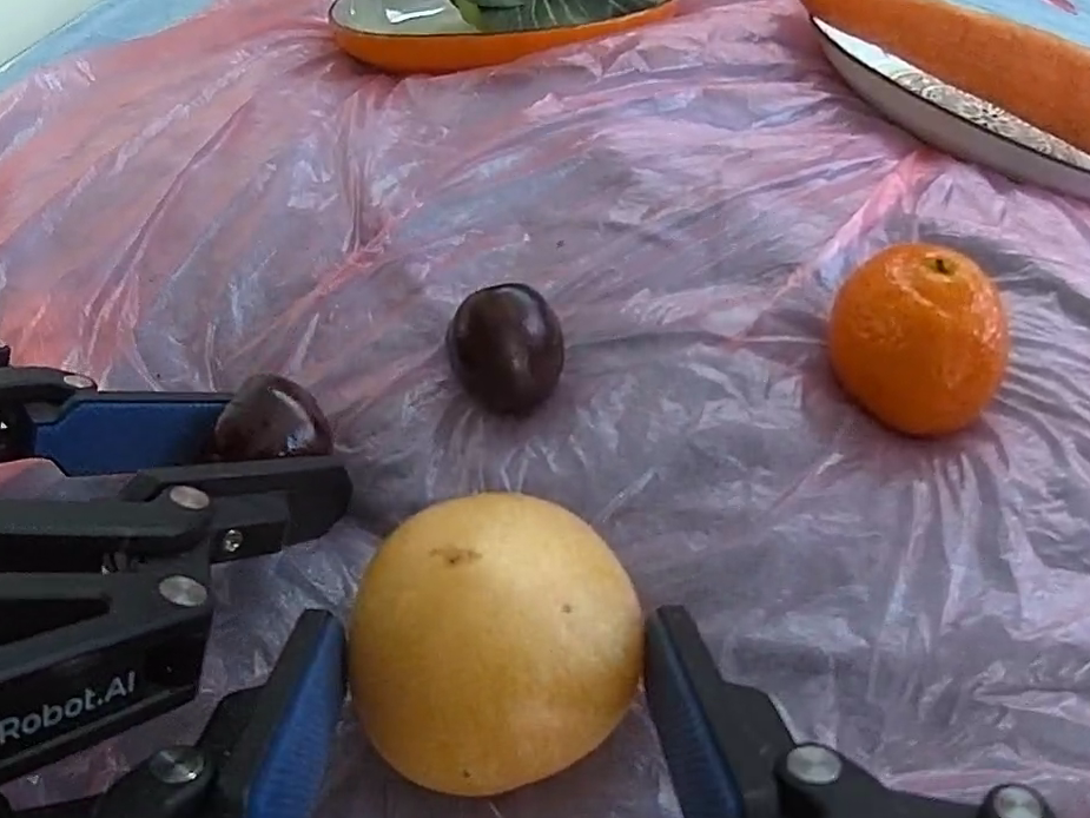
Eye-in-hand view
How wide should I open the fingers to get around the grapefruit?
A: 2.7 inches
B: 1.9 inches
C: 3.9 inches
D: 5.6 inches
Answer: B
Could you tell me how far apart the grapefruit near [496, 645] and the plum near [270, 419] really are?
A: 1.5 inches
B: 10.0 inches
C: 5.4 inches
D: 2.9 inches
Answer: D
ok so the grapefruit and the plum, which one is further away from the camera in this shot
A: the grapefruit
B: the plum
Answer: B
